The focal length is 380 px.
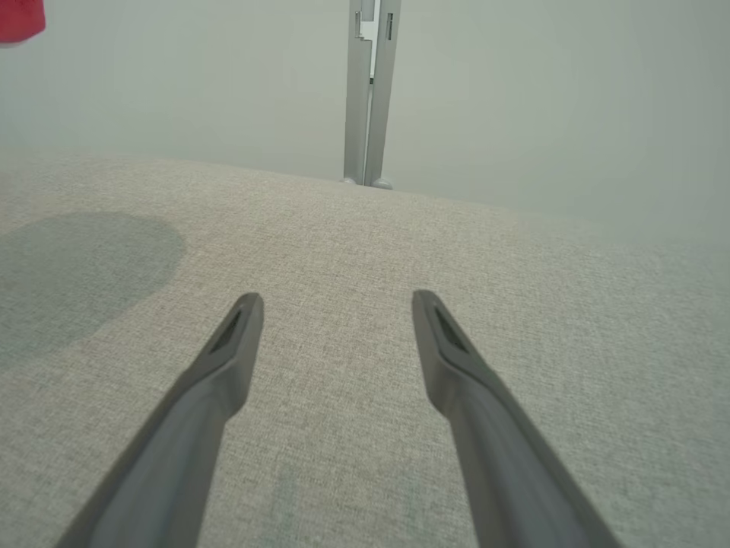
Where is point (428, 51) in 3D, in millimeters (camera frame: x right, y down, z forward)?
(97, -340, 582)

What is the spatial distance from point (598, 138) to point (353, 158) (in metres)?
0.39

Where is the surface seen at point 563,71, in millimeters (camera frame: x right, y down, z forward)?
(285, -291, 564)

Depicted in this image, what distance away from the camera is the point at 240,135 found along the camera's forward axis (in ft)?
2.32

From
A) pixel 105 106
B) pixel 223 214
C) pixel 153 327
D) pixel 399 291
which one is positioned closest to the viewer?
pixel 153 327

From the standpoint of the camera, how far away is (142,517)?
4.9 centimetres

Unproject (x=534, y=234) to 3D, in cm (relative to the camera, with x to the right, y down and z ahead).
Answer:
(14.0, -3.2, 32.7)

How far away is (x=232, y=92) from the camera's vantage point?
66.4 centimetres

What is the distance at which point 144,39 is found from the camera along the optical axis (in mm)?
636

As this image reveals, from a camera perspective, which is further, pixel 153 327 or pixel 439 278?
pixel 439 278

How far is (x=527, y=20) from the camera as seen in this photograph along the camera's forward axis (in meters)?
0.54

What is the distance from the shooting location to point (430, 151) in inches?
26.45

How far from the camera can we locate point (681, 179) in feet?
2.01

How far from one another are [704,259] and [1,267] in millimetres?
528

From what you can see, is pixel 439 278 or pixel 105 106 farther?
pixel 105 106

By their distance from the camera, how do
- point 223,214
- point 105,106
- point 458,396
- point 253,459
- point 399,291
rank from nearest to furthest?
point 458,396 < point 253,459 < point 399,291 < point 223,214 < point 105,106

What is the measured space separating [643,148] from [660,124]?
0.04 m

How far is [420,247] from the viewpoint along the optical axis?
285 mm

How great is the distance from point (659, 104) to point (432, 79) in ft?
1.05

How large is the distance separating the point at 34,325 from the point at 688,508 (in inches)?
12.61

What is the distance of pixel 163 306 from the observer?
20.7cm

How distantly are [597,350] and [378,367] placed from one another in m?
0.12

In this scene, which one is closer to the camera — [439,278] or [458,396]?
[458,396]
